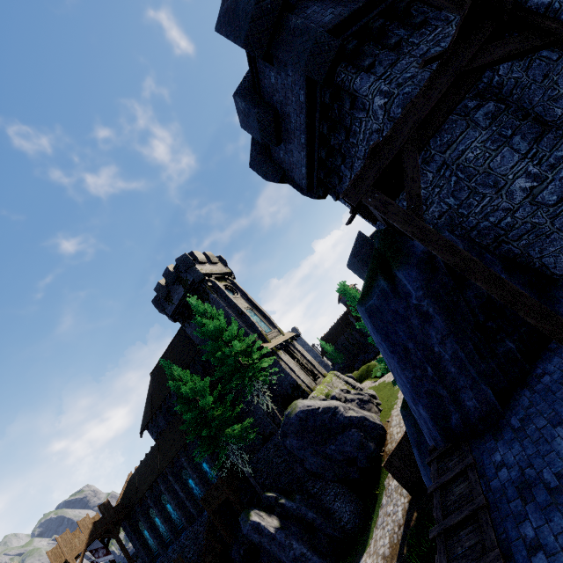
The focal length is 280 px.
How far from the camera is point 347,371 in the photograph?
200 ft

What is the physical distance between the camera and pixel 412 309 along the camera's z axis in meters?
6.48

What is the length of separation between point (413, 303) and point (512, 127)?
14.0 ft

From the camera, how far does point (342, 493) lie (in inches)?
815

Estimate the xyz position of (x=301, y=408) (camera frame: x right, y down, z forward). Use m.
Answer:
(1.47, 9.44, 20.91)

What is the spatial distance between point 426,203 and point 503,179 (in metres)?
2.15

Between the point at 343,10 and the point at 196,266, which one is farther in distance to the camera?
the point at 196,266

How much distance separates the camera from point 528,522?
3.61m

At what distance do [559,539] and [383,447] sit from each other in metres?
19.9

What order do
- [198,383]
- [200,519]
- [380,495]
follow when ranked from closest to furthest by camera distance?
1. [380,495]
2. [198,383]
3. [200,519]

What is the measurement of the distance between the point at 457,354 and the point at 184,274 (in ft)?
95.9

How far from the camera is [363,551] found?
16812mm

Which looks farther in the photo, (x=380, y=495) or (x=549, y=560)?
(x=380, y=495)

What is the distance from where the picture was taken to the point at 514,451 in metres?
4.67

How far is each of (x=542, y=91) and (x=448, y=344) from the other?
5.17 meters

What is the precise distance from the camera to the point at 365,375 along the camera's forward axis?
4088cm

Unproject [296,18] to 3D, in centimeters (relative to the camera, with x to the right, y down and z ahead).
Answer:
(36, -646, 692)

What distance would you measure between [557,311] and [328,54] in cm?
808

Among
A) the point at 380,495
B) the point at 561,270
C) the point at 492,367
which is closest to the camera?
the point at 492,367

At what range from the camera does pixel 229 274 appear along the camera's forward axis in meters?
35.5

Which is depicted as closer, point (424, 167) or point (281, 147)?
point (424, 167)

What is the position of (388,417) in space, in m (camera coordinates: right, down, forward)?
(8.58, 10.92, 22.61)

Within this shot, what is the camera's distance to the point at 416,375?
670cm
